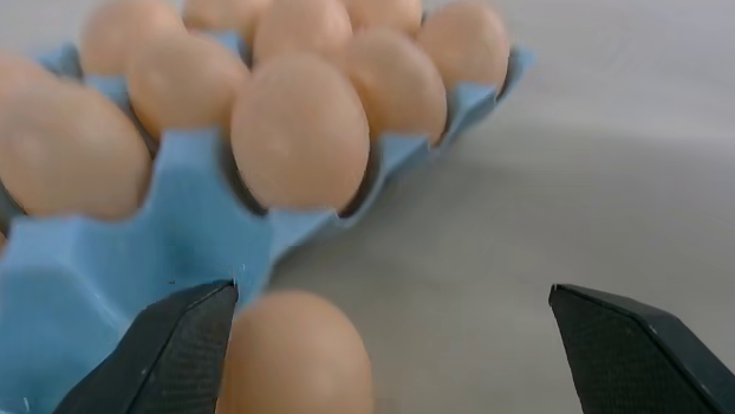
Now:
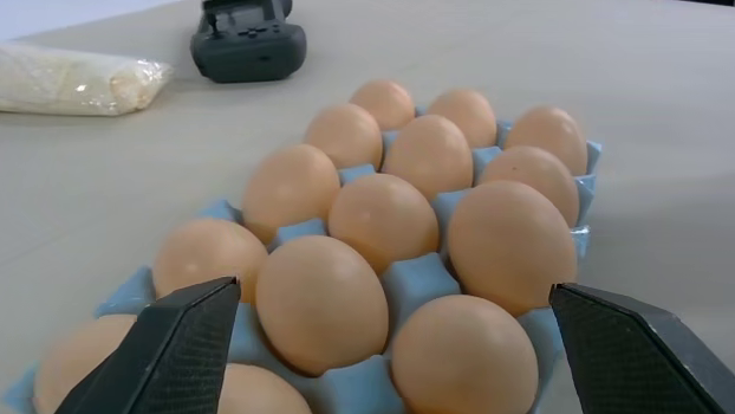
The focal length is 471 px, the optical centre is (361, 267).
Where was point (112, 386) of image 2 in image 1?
on the gripper
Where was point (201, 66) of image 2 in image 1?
out of view
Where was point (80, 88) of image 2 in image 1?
out of view
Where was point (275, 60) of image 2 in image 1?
out of view
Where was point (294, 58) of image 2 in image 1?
out of view
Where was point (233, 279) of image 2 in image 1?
on the gripper
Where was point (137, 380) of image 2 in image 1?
on the gripper
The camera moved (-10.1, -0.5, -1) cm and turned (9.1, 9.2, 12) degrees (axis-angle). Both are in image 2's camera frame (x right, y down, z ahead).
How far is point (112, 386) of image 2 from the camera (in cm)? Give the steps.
Match in image 1: it moves with the camera, so can't triangulate
Depth ≈ 6.0 cm
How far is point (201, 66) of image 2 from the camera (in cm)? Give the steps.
Match in image 1: out of view, so can't triangulate
Depth ≈ 38.8 cm
